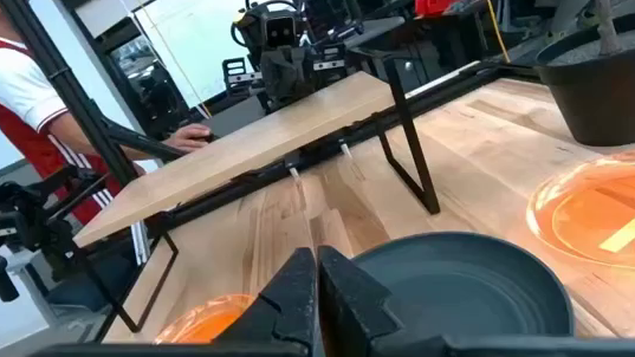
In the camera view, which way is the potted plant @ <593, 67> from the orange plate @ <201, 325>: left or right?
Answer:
right
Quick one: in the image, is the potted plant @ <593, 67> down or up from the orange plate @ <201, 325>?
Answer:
up
